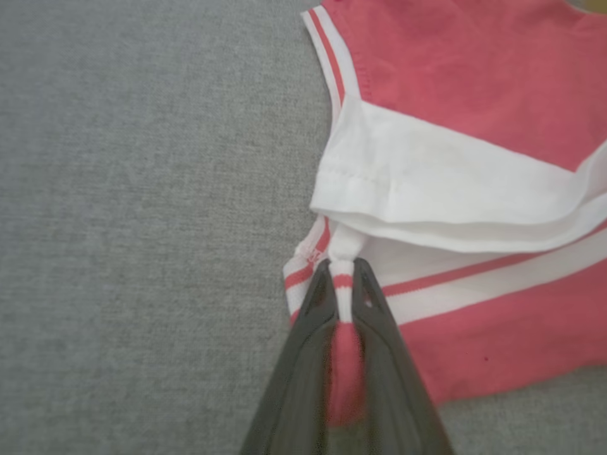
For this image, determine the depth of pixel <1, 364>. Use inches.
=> 3.4 in
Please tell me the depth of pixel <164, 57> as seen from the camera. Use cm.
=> 13.9 cm
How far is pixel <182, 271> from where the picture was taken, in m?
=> 0.099 m
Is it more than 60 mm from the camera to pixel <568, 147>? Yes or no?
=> yes
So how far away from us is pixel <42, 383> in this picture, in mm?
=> 85 mm
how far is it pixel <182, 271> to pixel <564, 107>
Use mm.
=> 185 mm
